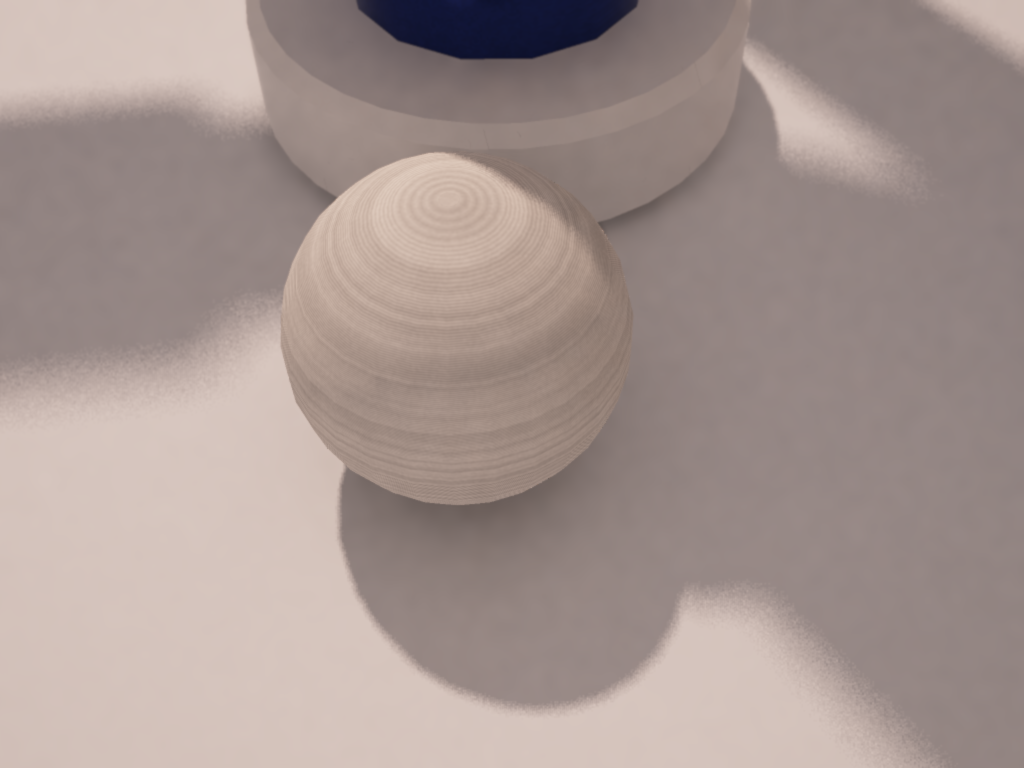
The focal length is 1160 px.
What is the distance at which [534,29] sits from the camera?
0.265m

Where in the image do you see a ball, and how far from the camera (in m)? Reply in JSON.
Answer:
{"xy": [456, 328], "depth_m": 0.188}

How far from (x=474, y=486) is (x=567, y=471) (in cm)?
4.1

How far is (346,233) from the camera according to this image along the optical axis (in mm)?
198

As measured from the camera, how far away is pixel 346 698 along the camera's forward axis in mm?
211

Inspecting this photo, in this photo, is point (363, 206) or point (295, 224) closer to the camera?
point (363, 206)

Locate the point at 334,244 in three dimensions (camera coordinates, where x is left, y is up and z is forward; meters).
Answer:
(0.031, 0.024, 0.199)

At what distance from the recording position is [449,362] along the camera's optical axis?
0.621 feet

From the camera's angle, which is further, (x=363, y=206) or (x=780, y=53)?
(x=780, y=53)

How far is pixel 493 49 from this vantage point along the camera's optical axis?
270 millimetres

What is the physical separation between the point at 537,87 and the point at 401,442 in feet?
0.349

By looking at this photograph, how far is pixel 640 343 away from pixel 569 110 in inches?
2.16

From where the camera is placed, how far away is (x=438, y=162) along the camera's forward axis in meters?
0.205

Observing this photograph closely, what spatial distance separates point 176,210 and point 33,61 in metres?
0.081

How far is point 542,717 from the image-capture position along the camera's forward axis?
0.209 meters

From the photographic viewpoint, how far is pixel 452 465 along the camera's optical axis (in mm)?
199

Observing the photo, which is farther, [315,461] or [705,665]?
[315,461]

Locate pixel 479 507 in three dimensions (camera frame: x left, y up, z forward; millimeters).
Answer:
(7, -25, 236)
